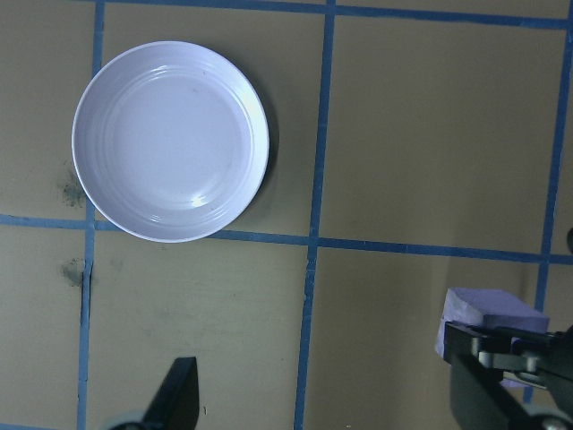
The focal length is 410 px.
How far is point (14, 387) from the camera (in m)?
0.458
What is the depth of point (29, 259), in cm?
44.9
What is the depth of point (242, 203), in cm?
41.5
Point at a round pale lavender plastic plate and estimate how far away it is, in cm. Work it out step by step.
Location: (170, 132)
Opposite edges: (170, 41), (170, 241)
Size in the image = 241 - 41 = 200 px
Real size ≈ 19.7 cm
Depth = focal length × real size / size in the image = 410 × 19.7 / 200 = 40.4 cm
